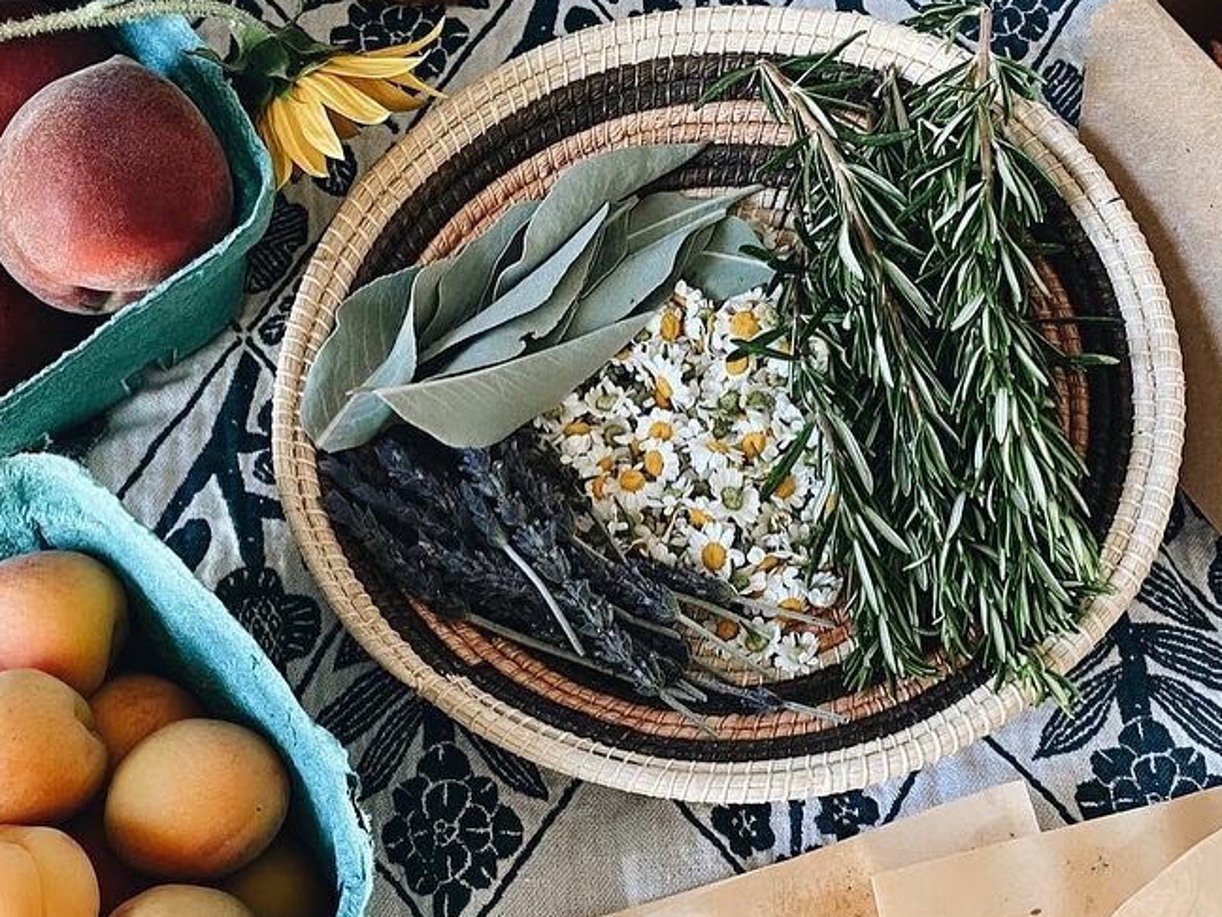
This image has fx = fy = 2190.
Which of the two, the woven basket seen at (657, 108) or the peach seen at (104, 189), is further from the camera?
The woven basket

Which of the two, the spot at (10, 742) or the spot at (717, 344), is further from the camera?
The spot at (717, 344)

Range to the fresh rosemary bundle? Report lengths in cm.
60.7 centimeters

